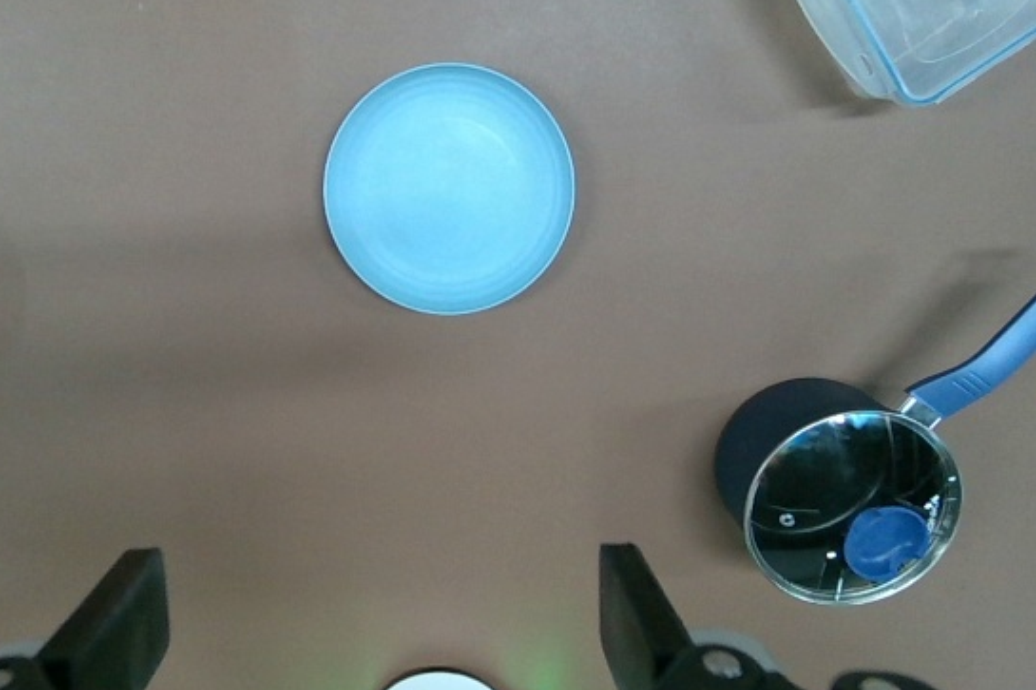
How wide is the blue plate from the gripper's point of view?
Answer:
203 millimetres.
